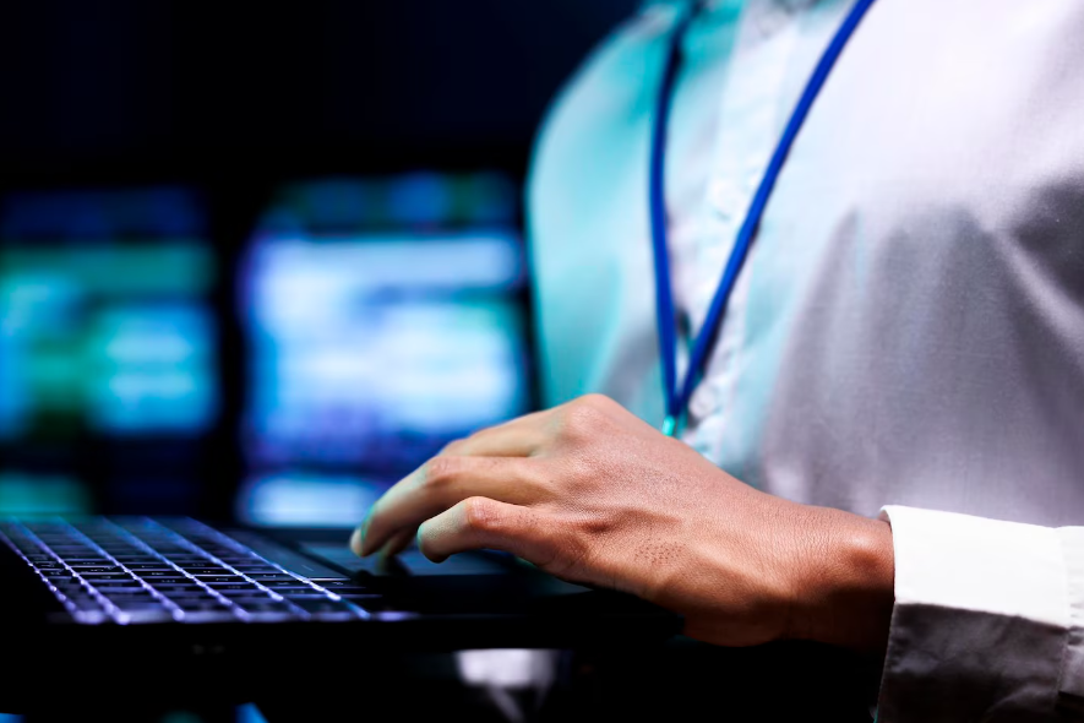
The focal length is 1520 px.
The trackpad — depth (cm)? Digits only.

56.2

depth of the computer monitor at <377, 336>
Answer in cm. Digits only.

168.2

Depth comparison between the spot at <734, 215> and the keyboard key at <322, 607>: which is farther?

spot at <734, 215>

